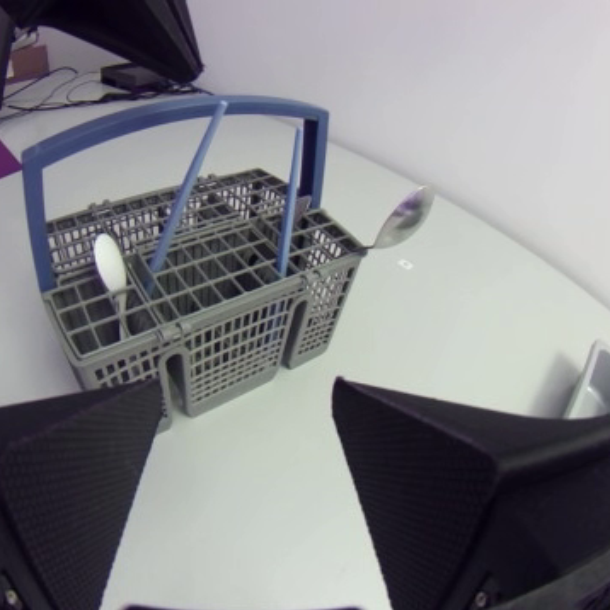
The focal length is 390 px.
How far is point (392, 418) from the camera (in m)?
0.076
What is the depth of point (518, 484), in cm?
4.1
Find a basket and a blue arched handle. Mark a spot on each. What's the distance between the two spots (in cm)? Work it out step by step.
Basket: pixel (220, 321), depth ~ 22.9 cm
Blue arched handle: pixel (140, 118), depth ~ 18.8 cm
Gap across the image ~ 11.8 cm
Depth gap = 22.9 - 18.8 = 4.1 cm
Distance = sqrt(gap across the image**2 + depth gap**2) = sqrt(11.8**2 + 4.1**2) = 12.5 cm
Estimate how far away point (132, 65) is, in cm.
105.9
